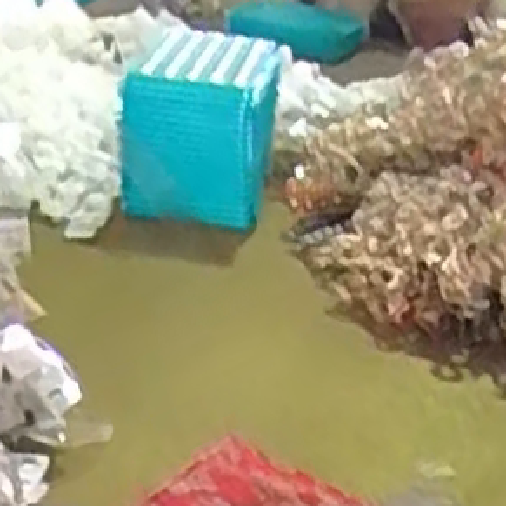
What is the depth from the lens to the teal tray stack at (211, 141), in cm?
80.4
